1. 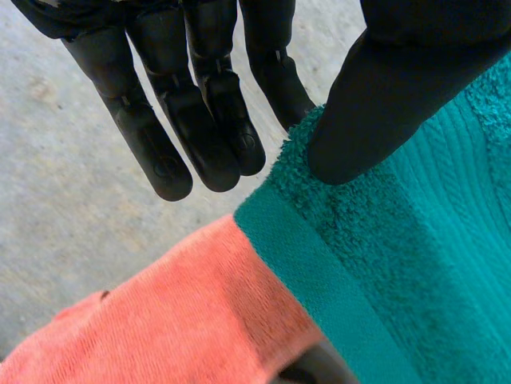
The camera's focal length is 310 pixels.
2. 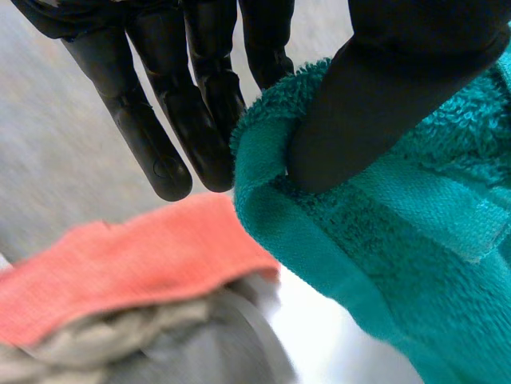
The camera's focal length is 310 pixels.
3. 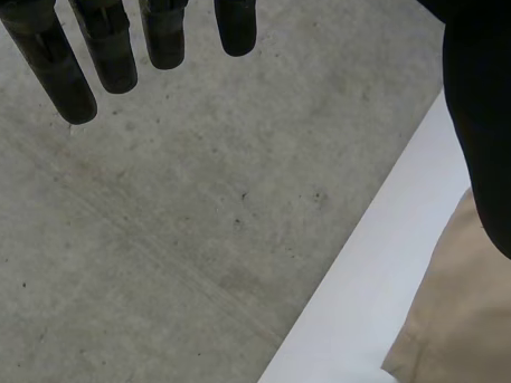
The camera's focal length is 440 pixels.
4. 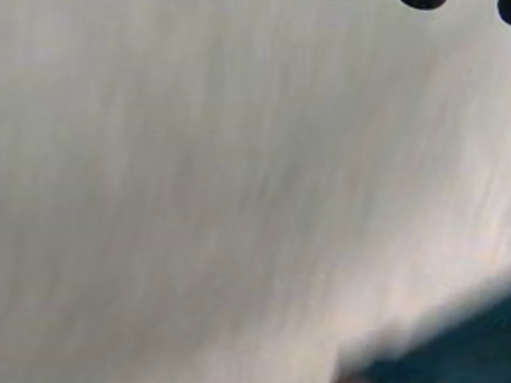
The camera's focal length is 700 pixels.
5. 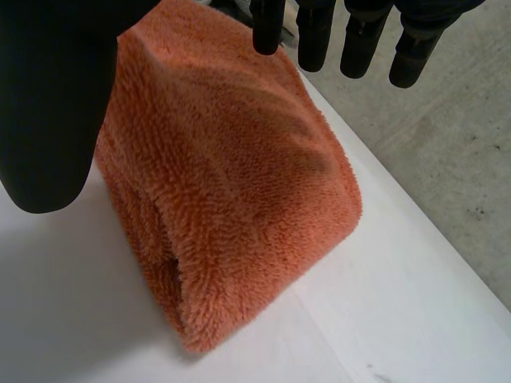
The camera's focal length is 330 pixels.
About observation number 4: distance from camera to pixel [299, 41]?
Approx. 745 mm
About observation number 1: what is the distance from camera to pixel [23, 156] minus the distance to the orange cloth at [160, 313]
Approx. 267 mm
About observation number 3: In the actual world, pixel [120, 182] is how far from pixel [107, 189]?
Approx. 20 mm
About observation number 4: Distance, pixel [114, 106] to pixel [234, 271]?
Approx. 265 mm
